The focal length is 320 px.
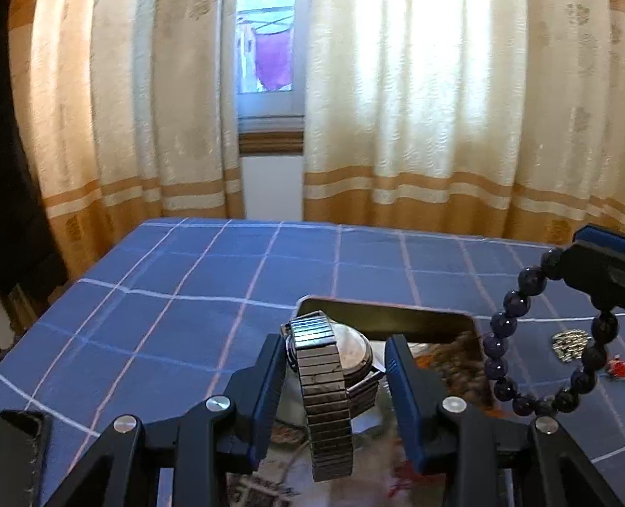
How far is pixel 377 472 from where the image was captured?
165 mm

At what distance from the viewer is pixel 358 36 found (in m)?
0.608

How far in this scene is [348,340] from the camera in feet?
0.408

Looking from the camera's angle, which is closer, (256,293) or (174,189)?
(256,293)

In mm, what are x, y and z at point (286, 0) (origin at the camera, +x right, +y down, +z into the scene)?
(-91, -752, 726)

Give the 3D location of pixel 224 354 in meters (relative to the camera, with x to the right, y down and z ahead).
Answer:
(-0.077, 0.086, 0.257)

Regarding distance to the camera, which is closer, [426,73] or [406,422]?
[406,422]

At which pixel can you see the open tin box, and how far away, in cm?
[385, 313], 25.4 cm

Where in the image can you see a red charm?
[621, 366]

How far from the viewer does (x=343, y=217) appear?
82.9 centimetres

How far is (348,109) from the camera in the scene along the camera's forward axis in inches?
27.79

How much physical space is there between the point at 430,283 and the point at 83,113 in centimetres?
96.9

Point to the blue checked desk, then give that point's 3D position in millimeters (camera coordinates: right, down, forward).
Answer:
(174,318), at (-140, 65, 296)

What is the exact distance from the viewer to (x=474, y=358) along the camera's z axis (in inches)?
7.88

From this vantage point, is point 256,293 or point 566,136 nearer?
point 256,293

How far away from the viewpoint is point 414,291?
1.111 feet

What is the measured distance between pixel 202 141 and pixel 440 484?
73.5cm

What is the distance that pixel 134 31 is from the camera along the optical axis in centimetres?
57.9

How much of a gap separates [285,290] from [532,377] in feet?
0.863

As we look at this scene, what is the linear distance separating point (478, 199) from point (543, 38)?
51.4 cm
